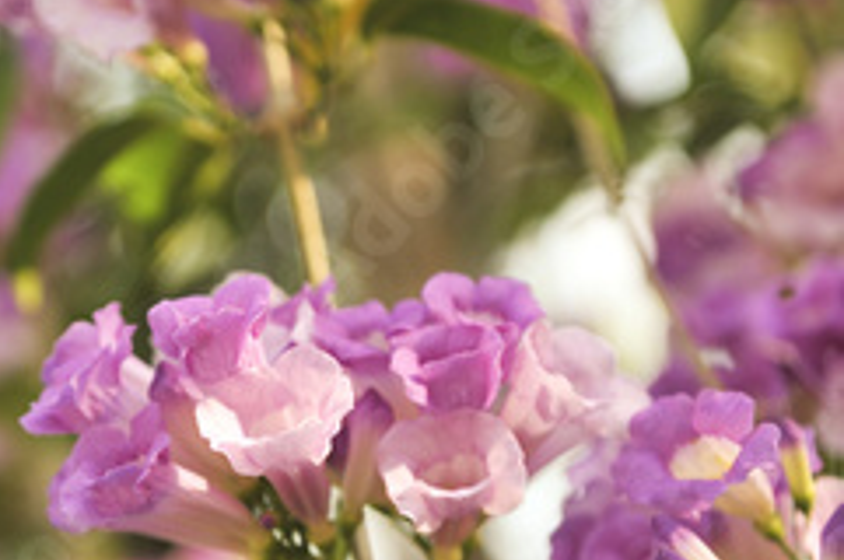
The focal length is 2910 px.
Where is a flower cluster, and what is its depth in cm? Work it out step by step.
Pixel: (320, 414)
Endpoints: (33, 428), (621, 386)
Apparent span = sqrt((621 - 33)**2 + (428 - 386)**2) = 589 px
Actual span ~ 13.3 cm
Depth = focal length * actual span / apparent span = 2910 * 13.3 / 589 = 65.7 cm
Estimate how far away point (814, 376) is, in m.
0.764
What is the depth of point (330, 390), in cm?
64.4
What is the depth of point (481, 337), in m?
0.646
